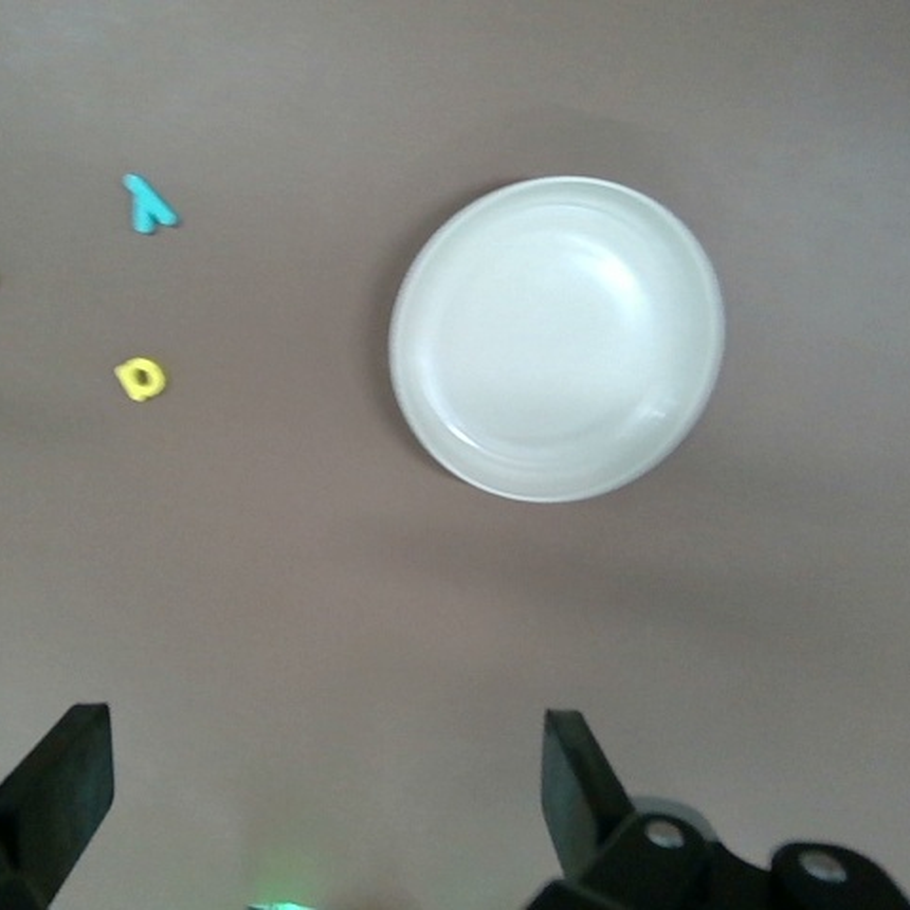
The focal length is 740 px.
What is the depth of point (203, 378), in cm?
47.6
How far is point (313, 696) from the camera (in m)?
0.557
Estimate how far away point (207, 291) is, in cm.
45.7
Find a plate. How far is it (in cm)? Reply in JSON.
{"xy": [556, 330], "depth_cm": 46.1}
